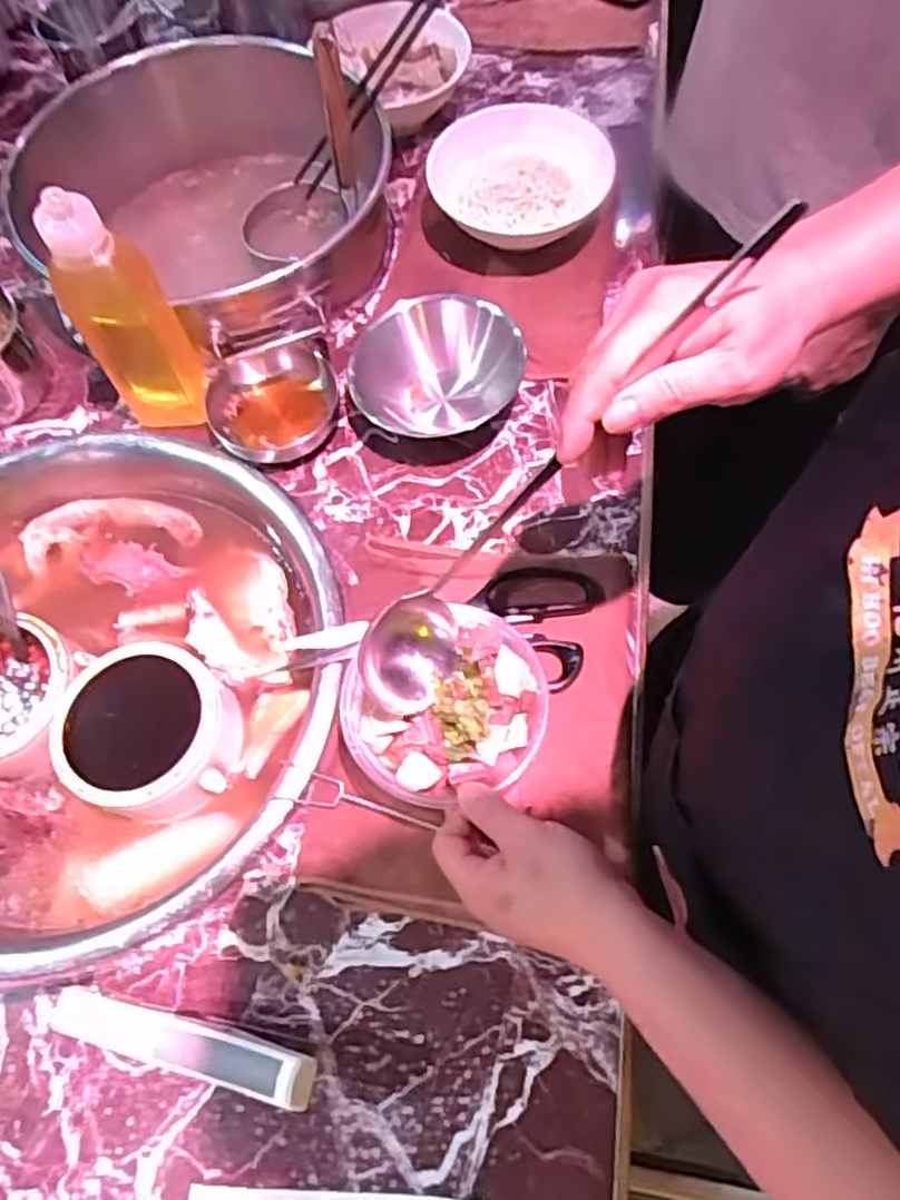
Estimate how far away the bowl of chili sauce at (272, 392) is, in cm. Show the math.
Edge pixels: (205, 400), (339, 400)
Actual size ~ 11.9 cm
Apparent size = 339 - 205 = 134 px
Focal length ~ 760 px
Depth = focal length * actual size / apparent size = 760 * 11.9 / 134 = 67.5 cm
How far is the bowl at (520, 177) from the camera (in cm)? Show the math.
Edge pixels: (425, 173), (616, 173)
Actual size ~ 18.6 cm
Apparent size = 616 - 425 = 191 px
Depth = focal length * actual size / apparent size = 760 * 18.6 / 191 = 74.0 cm
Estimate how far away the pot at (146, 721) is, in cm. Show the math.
Edge pixels: (50, 731), (244, 731)
Actual size ~ 15.2 cm
Apparent size = 244 - 50 = 194 px
Depth = focal length * actual size / apparent size = 760 * 15.2 / 194 = 59.5 cm
